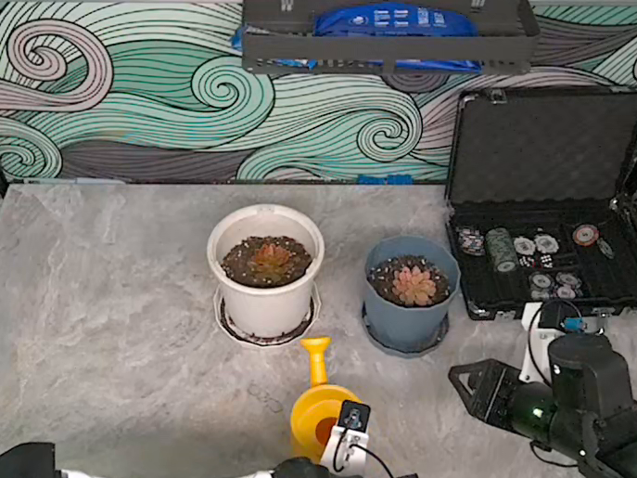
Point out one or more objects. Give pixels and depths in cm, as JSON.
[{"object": "white flower pot", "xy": [266, 261], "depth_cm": 98.0}, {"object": "pink succulent", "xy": [406, 279], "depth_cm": 96.5}, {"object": "red-green succulent", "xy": [267, 262], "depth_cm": 98.0}, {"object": "blue object in basket", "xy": [379, 19], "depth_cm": 94.4}, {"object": "blue-grey flower pot", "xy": [401, 329], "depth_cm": 98.2}, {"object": "blue-grey pot saucer", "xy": [442, 335], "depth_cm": 102.1}]
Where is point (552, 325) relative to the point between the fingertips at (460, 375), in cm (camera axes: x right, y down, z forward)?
7.4, -7.3, -9.6
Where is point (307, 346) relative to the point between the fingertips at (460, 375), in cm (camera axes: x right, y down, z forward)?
-18.4, -2.4, 7.0
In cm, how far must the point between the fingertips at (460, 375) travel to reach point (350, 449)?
20.1
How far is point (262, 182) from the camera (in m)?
1.265
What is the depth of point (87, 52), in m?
1.073
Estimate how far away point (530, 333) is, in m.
0.725
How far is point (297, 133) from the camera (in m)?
1.201
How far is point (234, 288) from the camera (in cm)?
91.6
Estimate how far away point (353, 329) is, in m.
1.034
